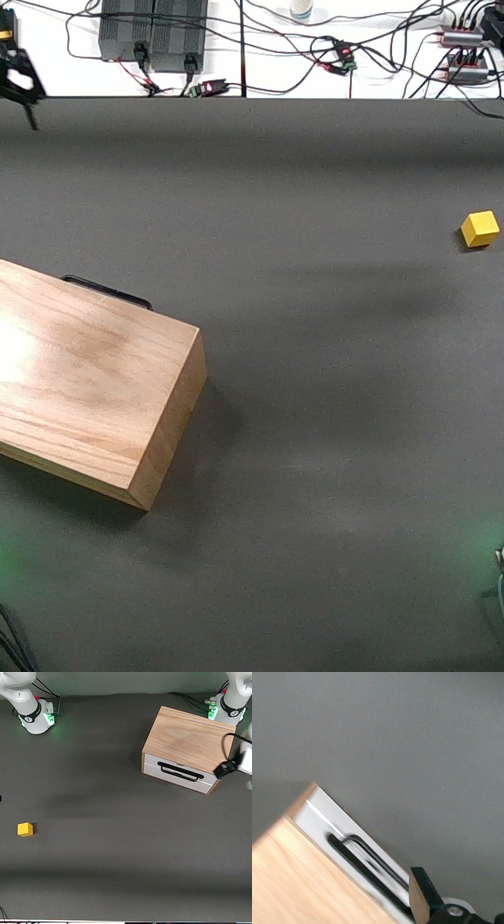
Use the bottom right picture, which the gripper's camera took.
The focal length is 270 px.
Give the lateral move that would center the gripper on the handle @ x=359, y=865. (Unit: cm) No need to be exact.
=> Right: 3 centimeters.
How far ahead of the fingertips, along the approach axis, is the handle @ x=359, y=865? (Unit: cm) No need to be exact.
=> 24 centimeters.
